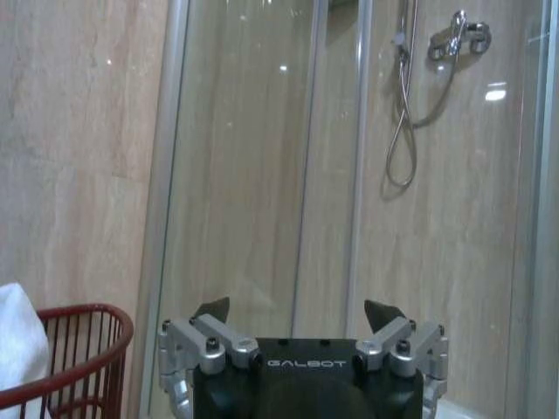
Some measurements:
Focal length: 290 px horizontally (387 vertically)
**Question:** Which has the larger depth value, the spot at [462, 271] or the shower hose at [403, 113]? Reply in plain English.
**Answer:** The shower hose at [403, 113] is the farther one.

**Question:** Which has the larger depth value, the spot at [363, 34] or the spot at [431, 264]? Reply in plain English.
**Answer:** The spot at [431, 264] is the farther one.

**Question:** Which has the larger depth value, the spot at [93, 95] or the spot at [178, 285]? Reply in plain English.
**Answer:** The spot at [178, 285] is the farther one.

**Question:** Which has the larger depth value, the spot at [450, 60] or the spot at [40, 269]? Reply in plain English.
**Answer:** The spot at [450, 60] is the farther one.

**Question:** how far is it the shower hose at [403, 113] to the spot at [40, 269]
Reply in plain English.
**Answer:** Around 1.165 m.

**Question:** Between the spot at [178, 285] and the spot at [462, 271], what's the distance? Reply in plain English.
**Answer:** I get 0.923 m.

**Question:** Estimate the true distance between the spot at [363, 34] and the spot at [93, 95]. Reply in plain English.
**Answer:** I get 0.502 m.

